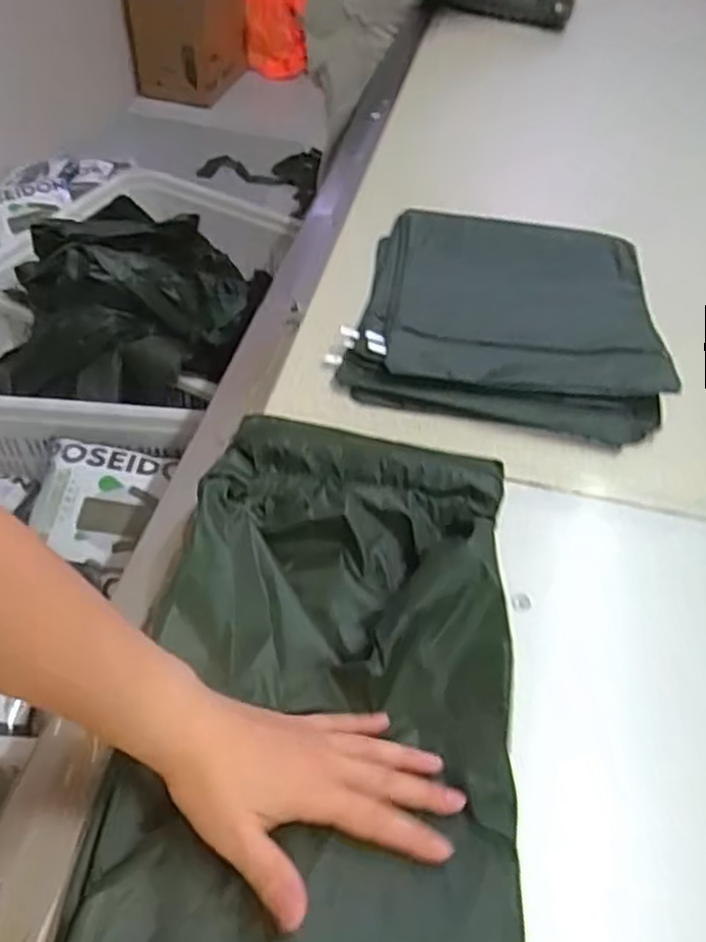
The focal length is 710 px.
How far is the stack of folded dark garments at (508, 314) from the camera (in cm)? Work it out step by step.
Endpoints: (339, 329), (677, 392)
Actual size ≈ 36.3 cm
Size in the image = √((677 - 339)² + (392 - 329)²) = 344 px
Distance from the camera = focal length × actual size / size in the image = 710 × 36.3 / 344 = 74.9 cm
